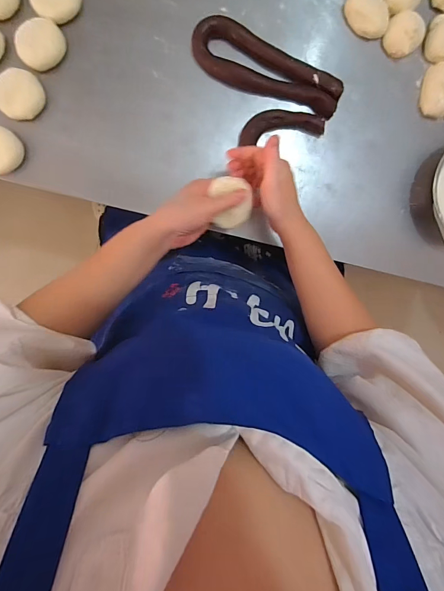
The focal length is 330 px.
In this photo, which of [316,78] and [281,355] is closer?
[281,355]

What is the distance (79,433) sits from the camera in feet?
0.70

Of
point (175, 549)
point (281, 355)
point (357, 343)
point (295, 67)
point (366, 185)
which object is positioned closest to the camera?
point (175, 549)

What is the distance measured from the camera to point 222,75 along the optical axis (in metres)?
0.48

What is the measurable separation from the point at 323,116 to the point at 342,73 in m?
0.08

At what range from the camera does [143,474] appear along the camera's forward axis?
0.643ft

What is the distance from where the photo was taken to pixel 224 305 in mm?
405

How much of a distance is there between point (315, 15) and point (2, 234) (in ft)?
4.12

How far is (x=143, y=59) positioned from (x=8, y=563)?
56.5cm

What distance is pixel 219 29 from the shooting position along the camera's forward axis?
17.66 inches

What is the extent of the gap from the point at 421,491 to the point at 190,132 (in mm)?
507

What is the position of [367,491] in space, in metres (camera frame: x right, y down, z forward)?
(0.088, 0.114, 0.214)

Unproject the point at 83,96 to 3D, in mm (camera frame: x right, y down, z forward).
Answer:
(-214, -313, 484)

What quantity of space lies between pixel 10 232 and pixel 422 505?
141.5cm

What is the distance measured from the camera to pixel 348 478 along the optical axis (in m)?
0.22

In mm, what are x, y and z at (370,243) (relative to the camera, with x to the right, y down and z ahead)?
(258, -94, 550)

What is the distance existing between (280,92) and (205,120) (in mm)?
129

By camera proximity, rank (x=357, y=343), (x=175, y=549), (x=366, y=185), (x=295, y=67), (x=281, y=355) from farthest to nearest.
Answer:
(x=366, y=185) → (x=295, y=67) → (x=357, y=343) → (x=281, y=355) → (x=175, y=549)

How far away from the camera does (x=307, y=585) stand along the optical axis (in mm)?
179

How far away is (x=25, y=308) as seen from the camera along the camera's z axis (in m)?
0.35

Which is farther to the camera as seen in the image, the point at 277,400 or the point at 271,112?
the point at 271,112

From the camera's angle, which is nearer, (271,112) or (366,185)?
(271,112)

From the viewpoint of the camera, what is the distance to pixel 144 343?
0.963 feet
